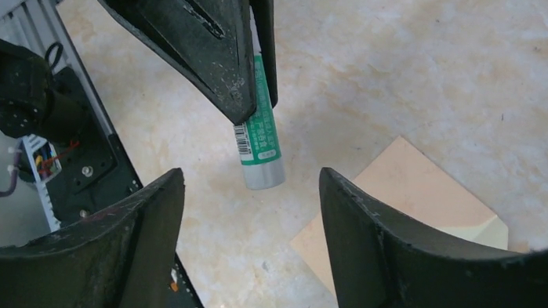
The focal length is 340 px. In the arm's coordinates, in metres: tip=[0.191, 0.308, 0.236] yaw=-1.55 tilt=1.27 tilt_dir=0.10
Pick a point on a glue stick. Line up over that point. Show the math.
Glue stick: at (256, 136)
Spot straight below the gripper: (251, 174)
Offset right in the image ≈ 0.004 m
Offset up in the image ≈ 0.015 m
Image right, in the arm's axes = (cos(yaw), sin(yaw)) = (cos(-1.55), sin(-1.55)) = (0.021, -1.000)
Image up, in the arm's axes = (-sin(yaw), cos(yaw)) = (1.000, 0.021)
Move = offset right · image right + offset up · image up = 0.004 · (0.021, -1.000) + 0.015 · (1.000, 0.021) = (0.015, -0.004) m
New position = tip + move = (0.191, 0.308) + (0.015, -0.004) = (0.206, 0.304) m
Distance to move = √(0.015² + (-0.004)²) = 0.016 m
Already lined up (within 0.02 m)? 0.016 < 0.02, so yes
